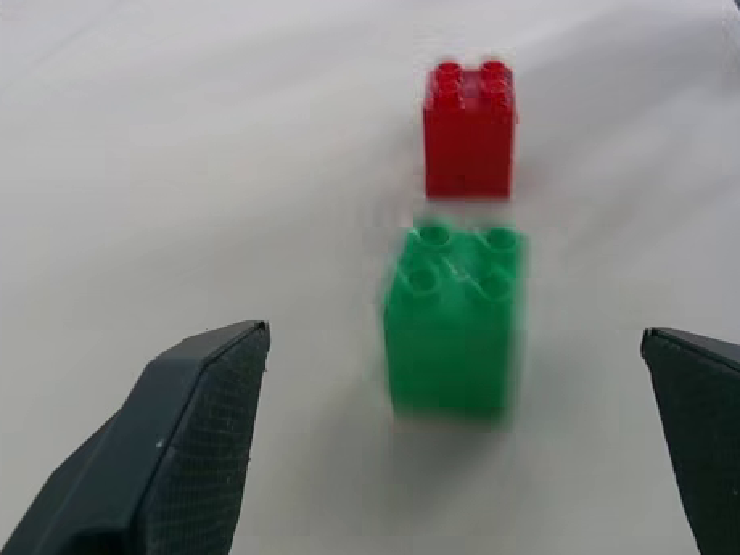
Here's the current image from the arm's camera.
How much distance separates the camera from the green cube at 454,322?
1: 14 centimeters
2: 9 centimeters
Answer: 1
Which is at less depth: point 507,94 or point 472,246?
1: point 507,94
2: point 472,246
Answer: 2
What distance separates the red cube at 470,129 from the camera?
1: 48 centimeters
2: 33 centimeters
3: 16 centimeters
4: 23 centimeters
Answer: 4
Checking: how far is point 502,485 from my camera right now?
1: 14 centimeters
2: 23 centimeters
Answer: 1
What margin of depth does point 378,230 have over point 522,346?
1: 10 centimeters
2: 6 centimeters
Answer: 2
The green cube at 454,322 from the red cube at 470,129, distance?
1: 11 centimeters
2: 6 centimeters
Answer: 1
